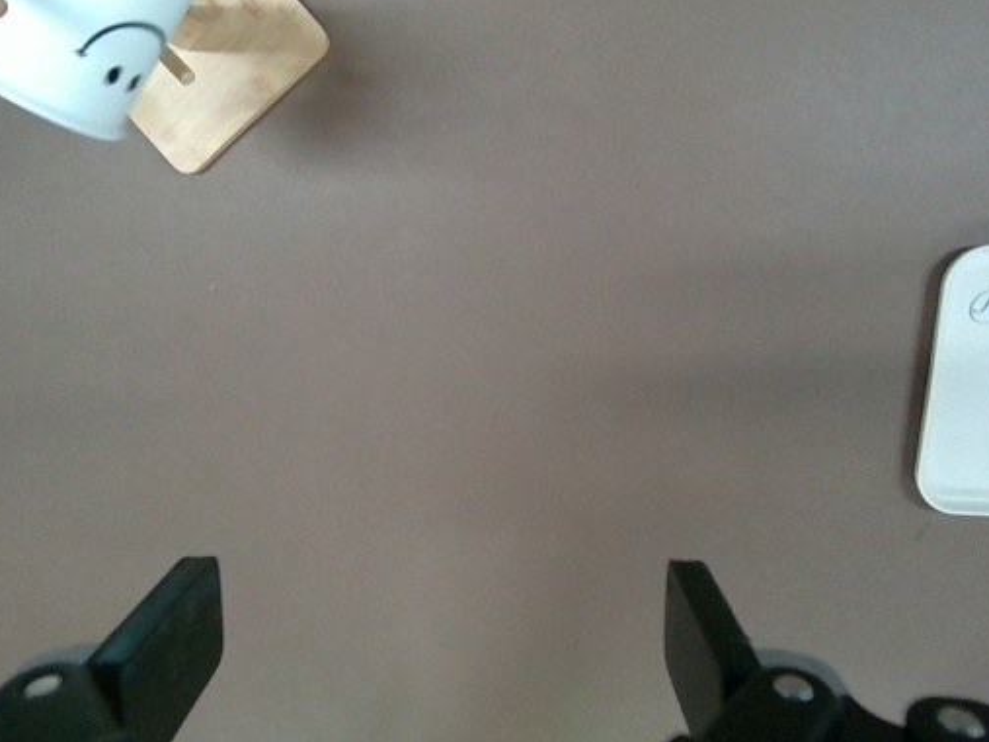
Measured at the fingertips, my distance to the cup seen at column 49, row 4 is 29 cm.
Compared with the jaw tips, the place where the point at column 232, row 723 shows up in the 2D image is lower.
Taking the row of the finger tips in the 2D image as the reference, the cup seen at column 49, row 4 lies above it.
